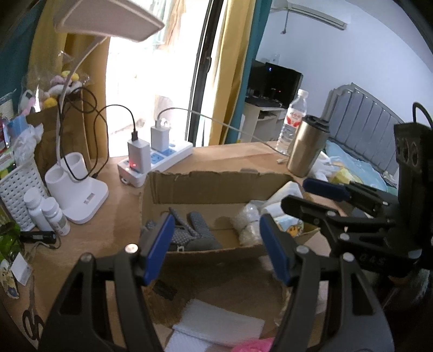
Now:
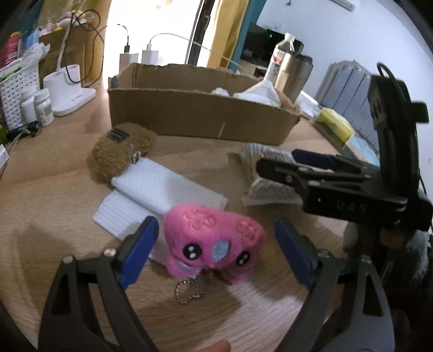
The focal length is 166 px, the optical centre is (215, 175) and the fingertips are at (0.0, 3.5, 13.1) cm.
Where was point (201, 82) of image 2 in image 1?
[225, 187]
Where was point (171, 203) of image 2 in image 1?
[227, 336]
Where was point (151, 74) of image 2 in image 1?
[171, 184]
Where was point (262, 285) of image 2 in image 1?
out of view
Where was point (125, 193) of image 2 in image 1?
[186, 333]
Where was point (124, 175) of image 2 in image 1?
[182, 322]
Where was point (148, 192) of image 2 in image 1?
[207, 332]
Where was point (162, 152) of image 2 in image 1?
[205, 286]
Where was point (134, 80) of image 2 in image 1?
[153, 190]
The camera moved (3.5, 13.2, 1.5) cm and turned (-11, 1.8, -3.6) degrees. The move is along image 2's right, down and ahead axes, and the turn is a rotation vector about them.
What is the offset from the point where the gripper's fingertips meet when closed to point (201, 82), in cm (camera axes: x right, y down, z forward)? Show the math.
Same point in image 1: (225, 187)
Lens distortion: too large to triangulate
Depth by eye ≈ 26.0 cm
Right of the camera ≈ -2.5 cm
Down from the camera ≈ -16.4 cm
Offset = (right, down, depth) - fingertips = (-2.5, -16.4, 26.0) - (0.0, 3.5, 13.1) = (-2.5, -19.9, 12.9) cm
Between the fingers? no
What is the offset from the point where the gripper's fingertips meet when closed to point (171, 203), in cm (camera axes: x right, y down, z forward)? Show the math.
Same point in image 1: (227, 336)
Lens distortion: too large to triangulate
Depth by eye ≈ 13.6 cm
Right of the camera = (x - centre x) · depth / focal length = (171 - 215) · 13.6 / 166 = -3.6 cm
Down from the camera = (y - centre y) · depth / focal length = (203 - 175) · 13.6 / 166 = 2.3 cm
Offset = (right, down, depth) - fingertips = (-3.6, 2.3, 13.6) - (0.0, 3.5, 13.1) = (-3.6, -1.2, 0.5) cm
Between the fingers? maybe
